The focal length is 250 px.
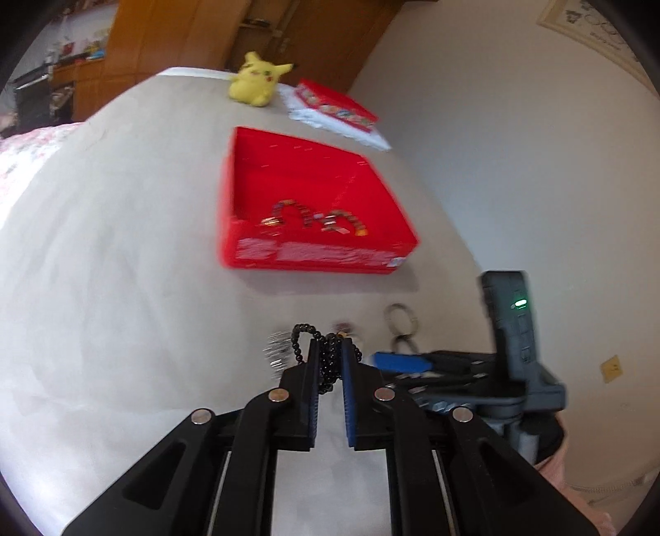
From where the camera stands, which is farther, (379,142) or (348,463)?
(379,142)

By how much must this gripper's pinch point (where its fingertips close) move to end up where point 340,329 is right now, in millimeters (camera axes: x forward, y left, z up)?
(140, -11, -18)

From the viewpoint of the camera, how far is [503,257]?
0.960 metres

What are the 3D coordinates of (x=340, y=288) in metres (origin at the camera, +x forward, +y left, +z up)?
(0.308, -0.012, -0.010)

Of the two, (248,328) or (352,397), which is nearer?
(352,397)

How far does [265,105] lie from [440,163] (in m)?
1.087

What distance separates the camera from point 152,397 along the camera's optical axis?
15.0cm

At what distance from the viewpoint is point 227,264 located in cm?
25.3

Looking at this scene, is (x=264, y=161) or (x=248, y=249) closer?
(x=248, y=249)

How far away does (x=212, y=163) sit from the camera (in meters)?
0.342

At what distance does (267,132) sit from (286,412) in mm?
396

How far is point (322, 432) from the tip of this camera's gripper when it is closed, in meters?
0.120

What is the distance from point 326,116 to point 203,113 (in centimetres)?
35.1

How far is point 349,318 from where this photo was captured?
0.943 feet

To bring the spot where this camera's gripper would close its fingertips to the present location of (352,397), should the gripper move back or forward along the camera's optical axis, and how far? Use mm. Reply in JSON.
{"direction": "back", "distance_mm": 48}

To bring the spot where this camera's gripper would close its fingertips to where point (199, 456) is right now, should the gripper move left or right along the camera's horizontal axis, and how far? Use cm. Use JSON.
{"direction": "left", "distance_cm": 3.4}

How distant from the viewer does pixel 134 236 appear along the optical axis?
0.714ft

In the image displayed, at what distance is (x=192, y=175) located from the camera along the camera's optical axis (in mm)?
309

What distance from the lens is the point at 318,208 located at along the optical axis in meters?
0.388

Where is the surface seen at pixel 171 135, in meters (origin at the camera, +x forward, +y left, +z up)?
(0.342, 0.293, 0.269)

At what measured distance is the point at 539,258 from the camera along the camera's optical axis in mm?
800

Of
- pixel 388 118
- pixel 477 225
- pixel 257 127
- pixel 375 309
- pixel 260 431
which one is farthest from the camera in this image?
pixel 388 118

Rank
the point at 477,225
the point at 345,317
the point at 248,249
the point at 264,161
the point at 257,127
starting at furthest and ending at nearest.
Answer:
the point at 477,225 → the point at 257,127 → the point at 264,161 → the point at 345,317 → the point at 248,249

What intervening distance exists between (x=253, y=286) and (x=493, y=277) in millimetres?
220

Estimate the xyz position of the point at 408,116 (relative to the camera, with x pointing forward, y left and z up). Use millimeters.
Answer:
(1462, -559, 1167)

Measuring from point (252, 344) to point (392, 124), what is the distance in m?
1.957

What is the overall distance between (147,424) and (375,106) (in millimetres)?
2373
